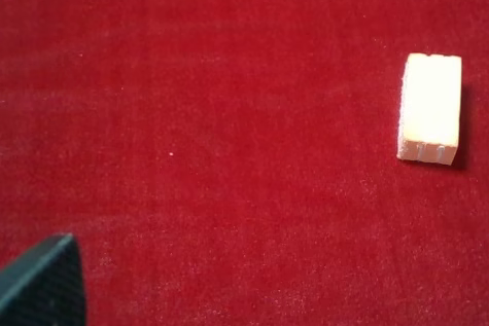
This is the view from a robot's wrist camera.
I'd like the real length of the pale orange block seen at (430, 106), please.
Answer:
Approximately 70 millimetres.
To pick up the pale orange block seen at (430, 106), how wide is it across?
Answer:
Approximately 35 millimetres.
